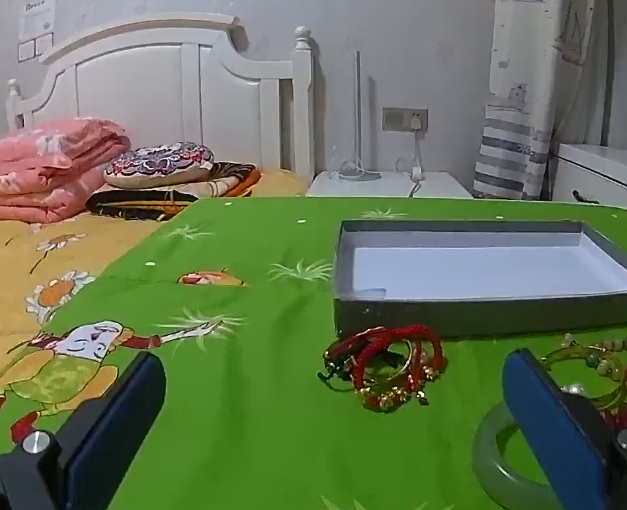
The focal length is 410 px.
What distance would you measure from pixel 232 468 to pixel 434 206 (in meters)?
0.482

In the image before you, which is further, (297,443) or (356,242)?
(356,242)

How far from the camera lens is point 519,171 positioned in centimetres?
112.6

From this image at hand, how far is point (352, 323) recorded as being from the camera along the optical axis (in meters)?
0.282

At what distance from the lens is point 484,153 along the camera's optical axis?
121.7cm

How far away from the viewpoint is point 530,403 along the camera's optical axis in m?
0.090

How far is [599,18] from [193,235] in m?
1.172

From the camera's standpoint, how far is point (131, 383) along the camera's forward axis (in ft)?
0.302

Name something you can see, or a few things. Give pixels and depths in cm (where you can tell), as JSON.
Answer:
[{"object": "folded pink quilt", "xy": [32, 176], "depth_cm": 113.0}, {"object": "shallow grey box", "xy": [495, 316], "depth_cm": 27.1}, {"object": "pale jade bangle", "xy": [489, 458]}, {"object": "green cloth", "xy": [270, 467], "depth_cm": 18.8}]

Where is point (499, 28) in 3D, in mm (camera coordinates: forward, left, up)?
(1101, -608, 749)

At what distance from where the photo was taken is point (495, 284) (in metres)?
0.349

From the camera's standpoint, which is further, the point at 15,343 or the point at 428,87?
the point at 428,87

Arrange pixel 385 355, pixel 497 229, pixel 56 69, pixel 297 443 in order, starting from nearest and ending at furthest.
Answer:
pixel 297 443, pixel 385 355, pixel 497 229, pixel 56 69

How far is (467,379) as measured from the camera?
0.791 feet

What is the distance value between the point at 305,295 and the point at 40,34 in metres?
2.100

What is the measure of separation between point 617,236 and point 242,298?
1.601ft

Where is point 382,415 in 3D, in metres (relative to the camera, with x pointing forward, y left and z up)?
(0.220, -0.039, -0.092)

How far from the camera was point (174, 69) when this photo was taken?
146.2 cm
